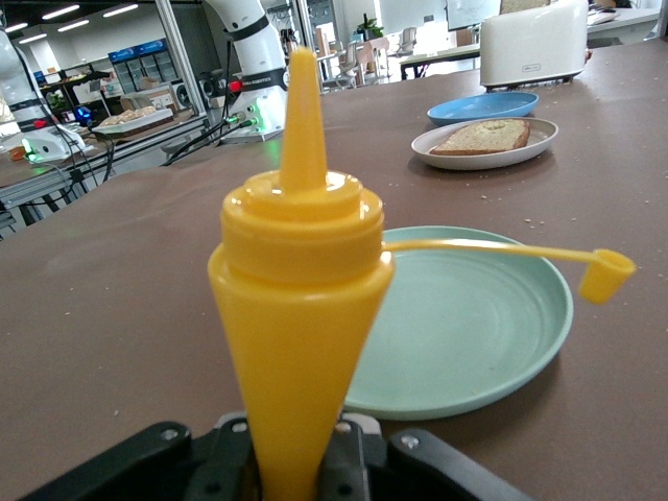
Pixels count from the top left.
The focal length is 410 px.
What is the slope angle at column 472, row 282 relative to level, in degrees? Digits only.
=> 6
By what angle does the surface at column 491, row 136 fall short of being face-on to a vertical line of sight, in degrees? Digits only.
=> 1
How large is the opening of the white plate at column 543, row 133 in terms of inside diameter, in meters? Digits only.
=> 0.179
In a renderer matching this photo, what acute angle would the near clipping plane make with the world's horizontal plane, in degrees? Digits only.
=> 63
